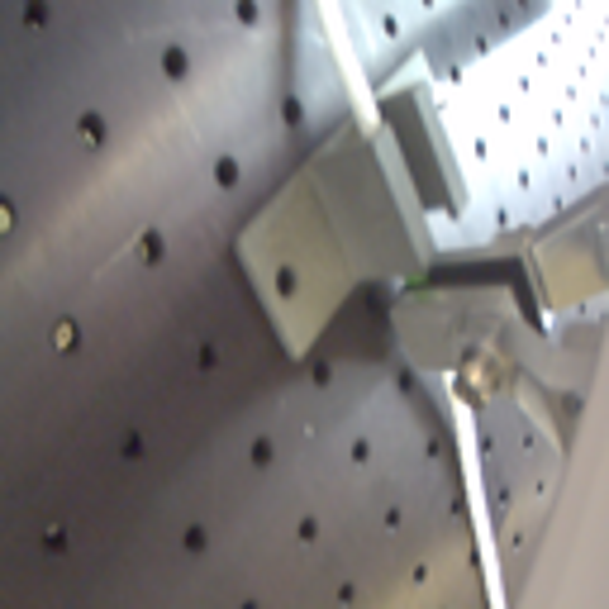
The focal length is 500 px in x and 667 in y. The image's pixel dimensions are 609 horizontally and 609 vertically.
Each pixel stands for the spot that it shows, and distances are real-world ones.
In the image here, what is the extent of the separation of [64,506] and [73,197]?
5.4cm

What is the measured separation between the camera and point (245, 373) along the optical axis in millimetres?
131

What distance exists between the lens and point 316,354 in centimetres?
14.5

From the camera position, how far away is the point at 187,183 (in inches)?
4.74

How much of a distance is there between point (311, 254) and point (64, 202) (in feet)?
0.220

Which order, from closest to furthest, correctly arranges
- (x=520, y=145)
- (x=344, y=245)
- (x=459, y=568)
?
(x=344, y=245)
(x=459, y=568)
(x=520, y=145)

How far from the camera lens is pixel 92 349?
0.352 feet

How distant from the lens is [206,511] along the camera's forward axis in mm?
125

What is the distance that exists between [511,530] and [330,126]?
6.46 inches

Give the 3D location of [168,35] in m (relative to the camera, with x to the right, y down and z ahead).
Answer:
(-0.035, -0.052, 0.116)

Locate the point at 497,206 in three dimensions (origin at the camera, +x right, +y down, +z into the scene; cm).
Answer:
(7.9, -3.2, 19.9)

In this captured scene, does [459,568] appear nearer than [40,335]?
No

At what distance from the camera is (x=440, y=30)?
0.177 meters

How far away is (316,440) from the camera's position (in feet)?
0.477

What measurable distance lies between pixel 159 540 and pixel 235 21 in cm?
10.4

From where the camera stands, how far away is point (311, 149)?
0.468 ft

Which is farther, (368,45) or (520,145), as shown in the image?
(520,145)

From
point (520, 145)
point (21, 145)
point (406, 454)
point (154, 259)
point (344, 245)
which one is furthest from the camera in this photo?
point (520, 145)

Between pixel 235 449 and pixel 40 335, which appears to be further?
pixel 235 449

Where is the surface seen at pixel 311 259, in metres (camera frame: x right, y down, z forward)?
(0.001, -0.010, 0.139)

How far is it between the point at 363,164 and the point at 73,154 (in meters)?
0.070

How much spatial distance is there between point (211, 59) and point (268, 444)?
0.263ft

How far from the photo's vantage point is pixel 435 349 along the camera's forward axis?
0.426ft
